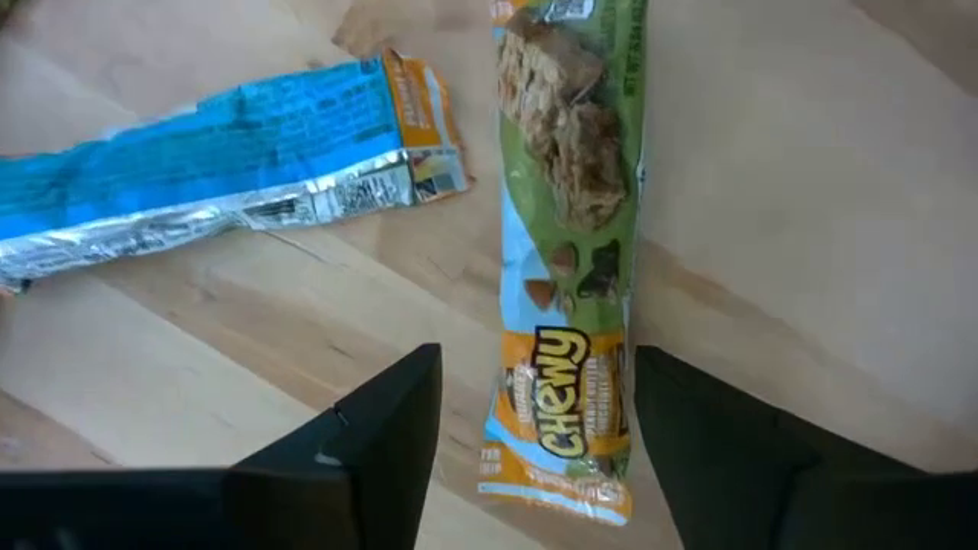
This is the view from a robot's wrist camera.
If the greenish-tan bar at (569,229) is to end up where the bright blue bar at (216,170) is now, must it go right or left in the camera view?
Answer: left
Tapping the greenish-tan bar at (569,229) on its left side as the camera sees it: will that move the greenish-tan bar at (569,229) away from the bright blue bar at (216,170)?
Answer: yes
